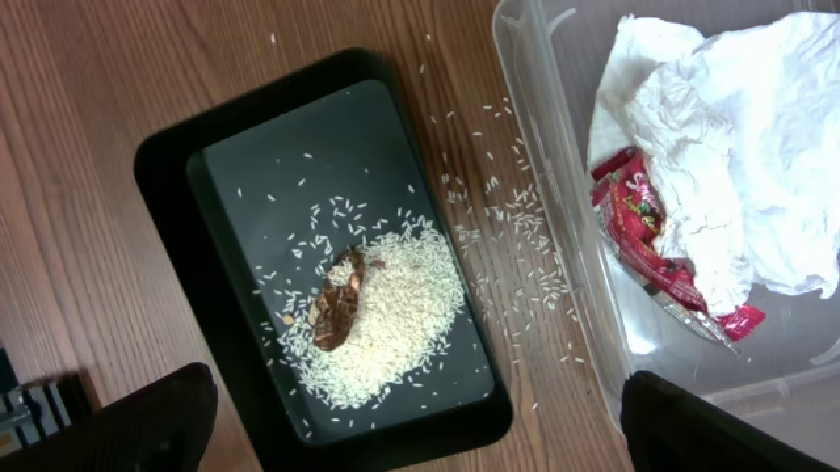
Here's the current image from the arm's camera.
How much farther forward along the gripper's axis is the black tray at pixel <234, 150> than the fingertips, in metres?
about 0.236 m
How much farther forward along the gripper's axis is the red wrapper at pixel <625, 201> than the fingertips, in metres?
about 0.179 m
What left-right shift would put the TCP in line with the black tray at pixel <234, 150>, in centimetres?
left by 13.8 cm
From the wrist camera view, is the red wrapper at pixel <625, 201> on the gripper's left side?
no
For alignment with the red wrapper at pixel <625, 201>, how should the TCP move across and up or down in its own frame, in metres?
right by 0.127 m / down by 0.024 m
